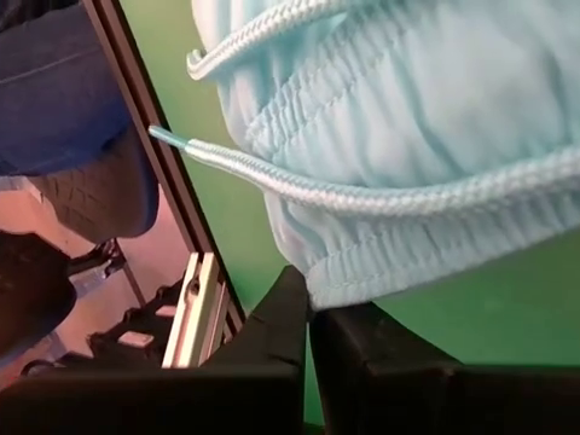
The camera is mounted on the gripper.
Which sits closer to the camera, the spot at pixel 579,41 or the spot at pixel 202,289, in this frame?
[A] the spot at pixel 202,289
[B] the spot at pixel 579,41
B
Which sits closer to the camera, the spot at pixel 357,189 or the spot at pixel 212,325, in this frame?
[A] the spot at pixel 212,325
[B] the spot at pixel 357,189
B
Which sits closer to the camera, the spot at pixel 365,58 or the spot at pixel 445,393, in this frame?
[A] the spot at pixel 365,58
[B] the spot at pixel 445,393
B
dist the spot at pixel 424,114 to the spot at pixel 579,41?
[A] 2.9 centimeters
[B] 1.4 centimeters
A
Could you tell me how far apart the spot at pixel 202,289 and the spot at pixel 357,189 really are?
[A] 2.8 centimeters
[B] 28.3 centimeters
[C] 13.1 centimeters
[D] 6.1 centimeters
C
